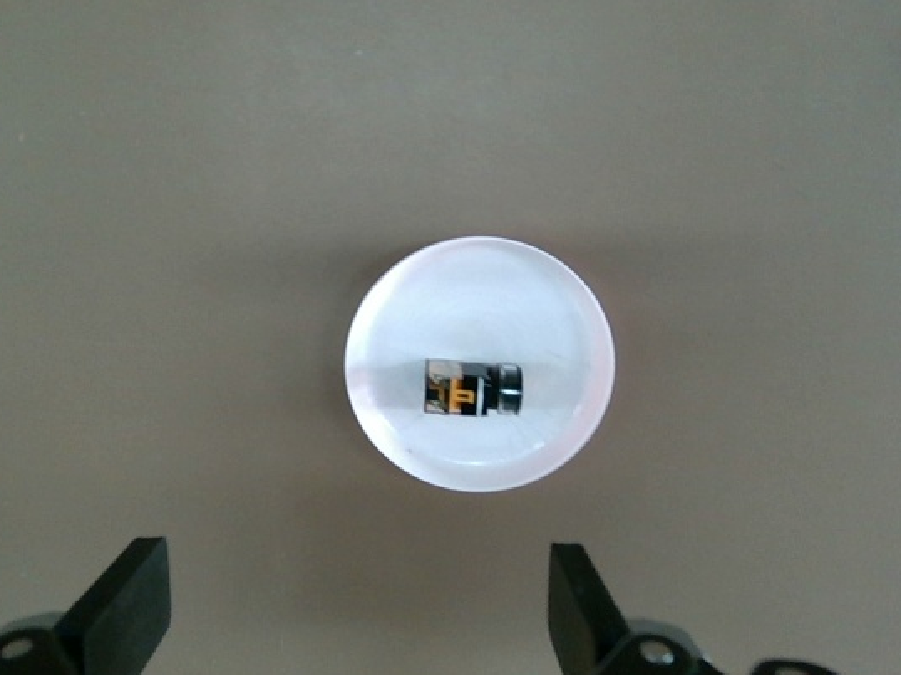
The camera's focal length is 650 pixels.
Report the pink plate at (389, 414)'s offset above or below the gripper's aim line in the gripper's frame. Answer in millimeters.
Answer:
down: 43 mm
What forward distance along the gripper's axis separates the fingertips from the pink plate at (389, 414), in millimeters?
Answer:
307 mm
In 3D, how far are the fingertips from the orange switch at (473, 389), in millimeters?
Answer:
276 mm
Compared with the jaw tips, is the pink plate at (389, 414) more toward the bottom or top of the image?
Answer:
top
